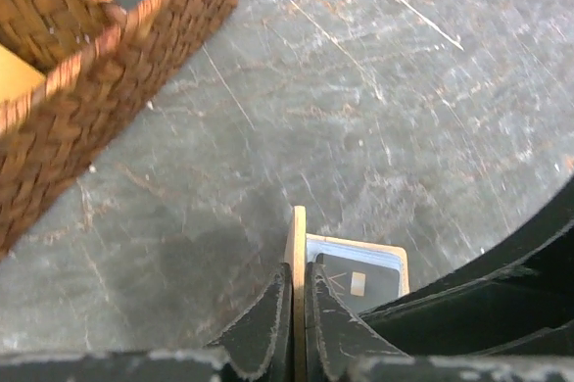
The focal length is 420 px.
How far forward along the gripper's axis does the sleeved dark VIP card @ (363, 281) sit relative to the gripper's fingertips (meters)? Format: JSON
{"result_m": 0.029}
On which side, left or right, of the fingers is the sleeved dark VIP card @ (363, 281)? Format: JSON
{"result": "right"}
